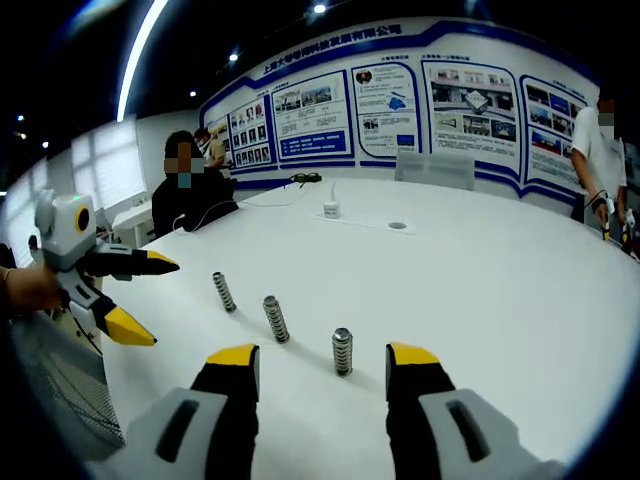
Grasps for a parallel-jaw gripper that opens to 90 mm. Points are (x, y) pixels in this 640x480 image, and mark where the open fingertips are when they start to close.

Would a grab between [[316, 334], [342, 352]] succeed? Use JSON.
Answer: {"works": false, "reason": "finger_hits_object"}

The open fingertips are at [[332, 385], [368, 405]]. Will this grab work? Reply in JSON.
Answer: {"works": false, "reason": "misses"}

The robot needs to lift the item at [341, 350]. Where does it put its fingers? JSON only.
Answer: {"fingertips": [[321, 356], [365, 353]]}

